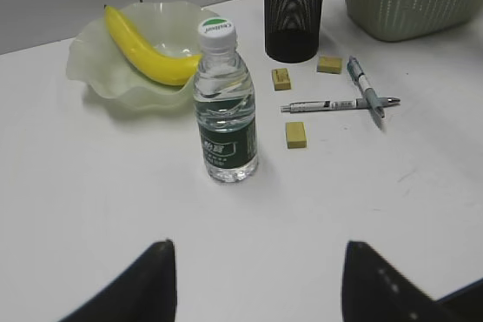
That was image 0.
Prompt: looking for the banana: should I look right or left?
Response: Left

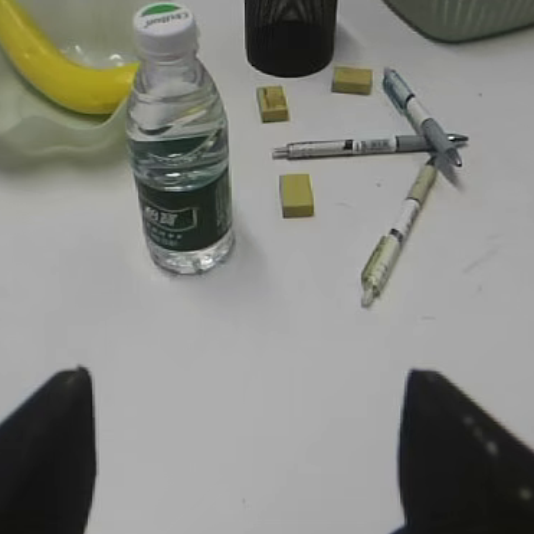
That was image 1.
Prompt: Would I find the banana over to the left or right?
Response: Left

